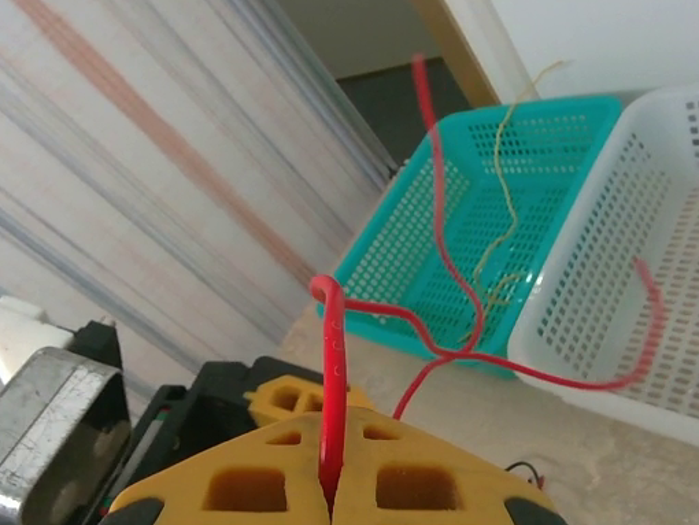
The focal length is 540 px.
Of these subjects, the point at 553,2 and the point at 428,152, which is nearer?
the point at 553,2

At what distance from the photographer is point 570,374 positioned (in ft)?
1.618

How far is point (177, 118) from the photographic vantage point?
0.760 metres

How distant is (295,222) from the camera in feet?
2.992

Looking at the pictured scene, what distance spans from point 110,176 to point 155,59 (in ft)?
0.573

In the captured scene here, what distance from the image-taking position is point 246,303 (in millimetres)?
871

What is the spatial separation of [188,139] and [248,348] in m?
0.347

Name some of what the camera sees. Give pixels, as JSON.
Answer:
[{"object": "single pale cable", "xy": [502, 176]}, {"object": "red cable", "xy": [333, 368]}]

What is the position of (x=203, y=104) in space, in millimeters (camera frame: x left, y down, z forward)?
(216, -233, 781)

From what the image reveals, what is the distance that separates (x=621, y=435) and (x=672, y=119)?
322mm

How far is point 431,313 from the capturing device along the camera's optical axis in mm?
690

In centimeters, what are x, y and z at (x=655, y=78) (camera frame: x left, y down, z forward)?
(-36.3, -21.8, 64.0)

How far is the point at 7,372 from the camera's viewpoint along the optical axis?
14.9cm

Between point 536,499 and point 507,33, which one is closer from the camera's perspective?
point 536,499

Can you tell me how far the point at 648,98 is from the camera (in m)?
0.556

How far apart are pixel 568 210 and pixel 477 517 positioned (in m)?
0.508

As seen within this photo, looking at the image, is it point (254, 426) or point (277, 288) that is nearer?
point (254, 426)

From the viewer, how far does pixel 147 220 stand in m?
0.753
